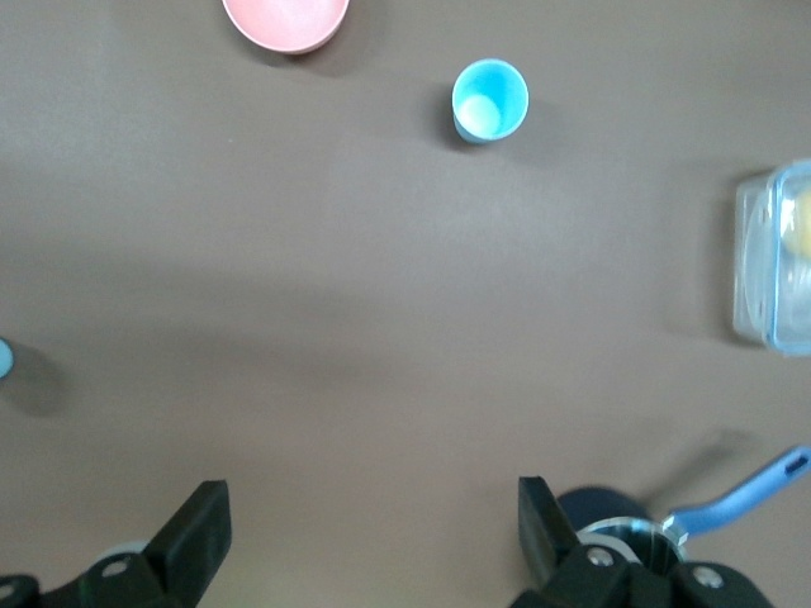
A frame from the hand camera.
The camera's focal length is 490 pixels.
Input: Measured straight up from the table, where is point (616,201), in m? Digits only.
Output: 0.000
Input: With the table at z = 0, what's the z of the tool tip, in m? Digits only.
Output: 0.442
